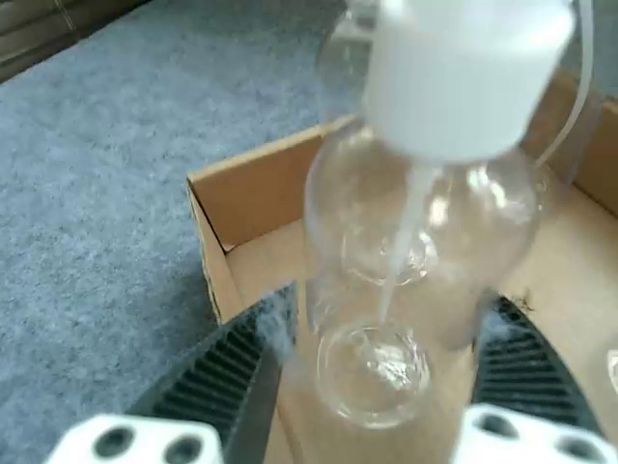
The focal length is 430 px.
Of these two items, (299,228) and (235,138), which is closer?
(299,228)

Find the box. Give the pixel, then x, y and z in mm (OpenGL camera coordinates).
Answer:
(256, 198), at (-21, 14, -180)

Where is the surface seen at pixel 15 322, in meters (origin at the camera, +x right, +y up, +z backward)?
(-0.124, -0.039, -0.186)

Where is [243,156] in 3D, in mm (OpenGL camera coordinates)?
(-25, 30, -171)

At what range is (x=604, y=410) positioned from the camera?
128 mm

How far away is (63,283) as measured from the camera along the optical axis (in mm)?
196

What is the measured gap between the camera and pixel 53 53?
15.66 inches

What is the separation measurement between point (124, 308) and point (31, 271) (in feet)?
0.193

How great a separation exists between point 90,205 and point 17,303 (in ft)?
0.197

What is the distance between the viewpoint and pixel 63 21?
401mm

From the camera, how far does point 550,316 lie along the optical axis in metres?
0.150

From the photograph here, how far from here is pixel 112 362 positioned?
16.6cm

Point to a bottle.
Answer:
(415, 222)

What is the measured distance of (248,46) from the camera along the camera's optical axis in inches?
12.80

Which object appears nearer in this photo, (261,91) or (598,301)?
(598,301)

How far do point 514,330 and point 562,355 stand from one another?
6.1 cm

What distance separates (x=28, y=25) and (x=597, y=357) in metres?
0.467

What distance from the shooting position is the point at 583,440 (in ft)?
0.222

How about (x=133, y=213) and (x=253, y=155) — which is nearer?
(x=253, y=155)
